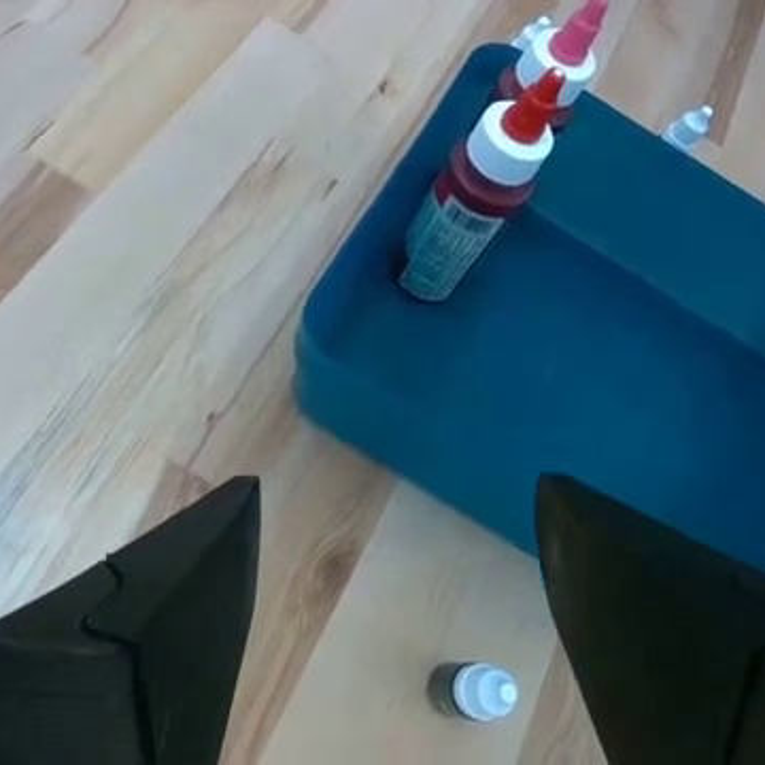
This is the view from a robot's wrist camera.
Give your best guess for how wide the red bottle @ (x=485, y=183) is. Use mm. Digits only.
33
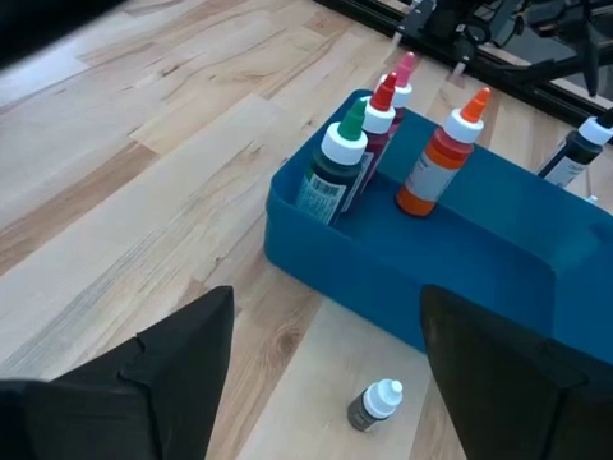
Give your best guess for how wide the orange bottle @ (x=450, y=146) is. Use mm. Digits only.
32
